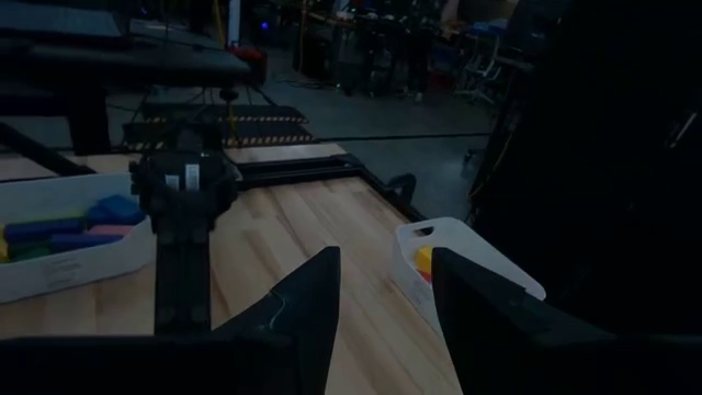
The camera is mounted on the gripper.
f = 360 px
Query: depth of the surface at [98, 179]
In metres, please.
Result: 0.499 m, roughly.
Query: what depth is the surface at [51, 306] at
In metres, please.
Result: Roughly 0.404 m from the viewpoint.
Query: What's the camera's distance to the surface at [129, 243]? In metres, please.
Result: Roughly 0.442 m from the viewpoint.
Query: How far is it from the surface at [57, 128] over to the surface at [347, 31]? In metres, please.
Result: Close to 4.322 m.
